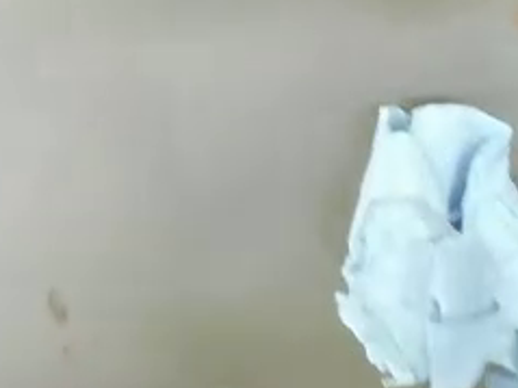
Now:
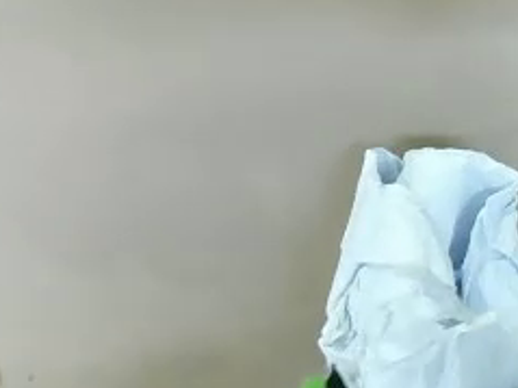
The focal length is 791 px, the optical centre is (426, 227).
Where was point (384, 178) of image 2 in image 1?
[393, 129]
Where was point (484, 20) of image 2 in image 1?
[476, 0]
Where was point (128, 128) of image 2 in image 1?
[179, 96]
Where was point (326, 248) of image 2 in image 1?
[346, 193]
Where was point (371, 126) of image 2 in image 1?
[383, 90]
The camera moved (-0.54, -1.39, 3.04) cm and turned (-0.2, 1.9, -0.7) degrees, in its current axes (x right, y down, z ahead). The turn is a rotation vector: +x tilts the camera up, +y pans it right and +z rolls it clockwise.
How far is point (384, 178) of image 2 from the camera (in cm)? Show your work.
In image 1: (393, 129)
Lens distortion: small
With the camera's turn undone = (393, 129) rotated by (0.2, -1.9, 0.7) degrees = (368, 125)
Parallax in y = 125 - 178 = -53 px
Pixels from centre = 125 - 227 = -102 px
Depth = (focal length * move down - pixels from centre * move ahead) / parallax = (791 * (-1.39) - (-102) * 3.04) / (-53) = (-1099.49 - (-310.08)) / (-53) = -789.41 / (-53) = 14.9 cm
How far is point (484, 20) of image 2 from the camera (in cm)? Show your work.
In image 1: (476, 0)
Lens distortion: too large to triangulate
Depth by eye ~ 16.0 cm
